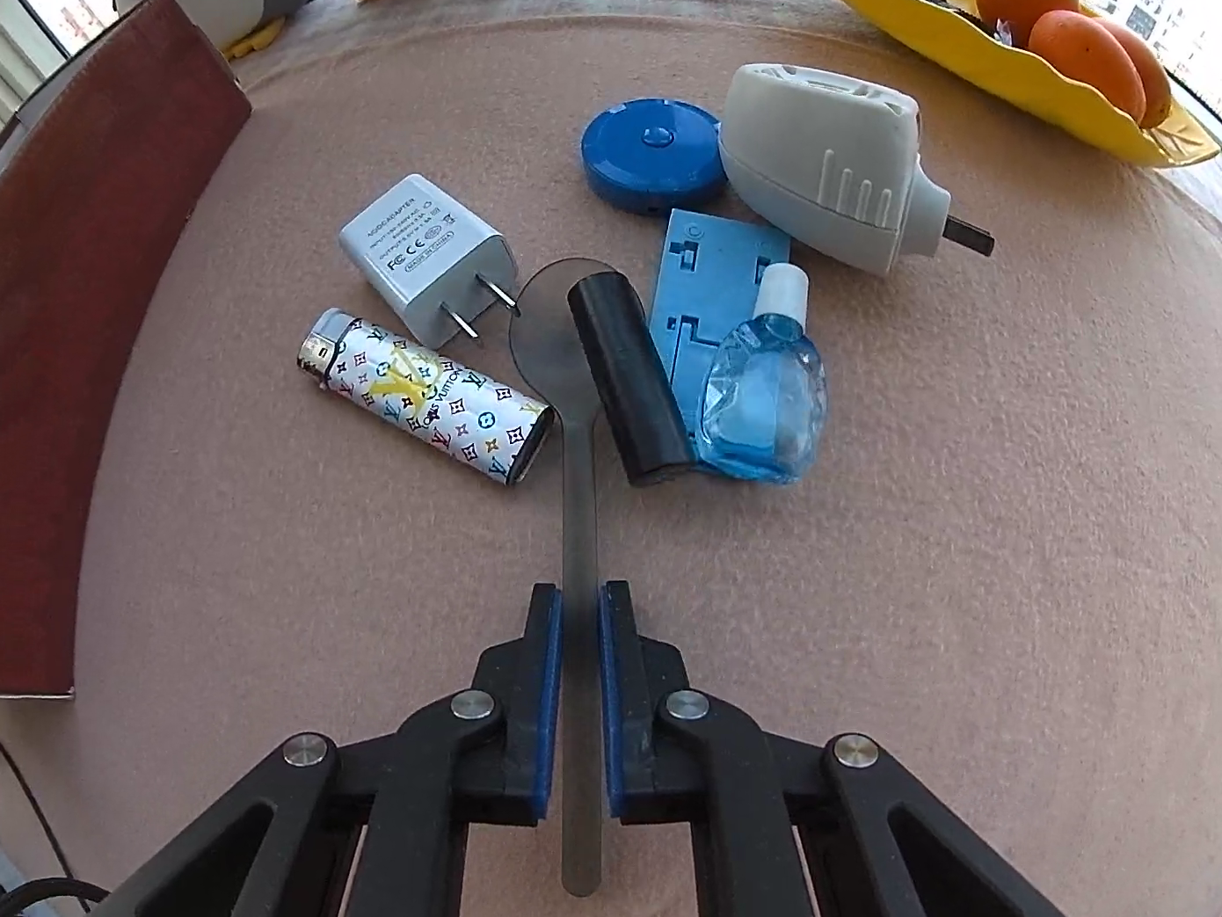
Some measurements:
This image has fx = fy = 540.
For my lab report, what is the width of the patterned lighter?
0.9 in

Guess how far the white charger seen at 437,262 is from the lens.
5.3 in

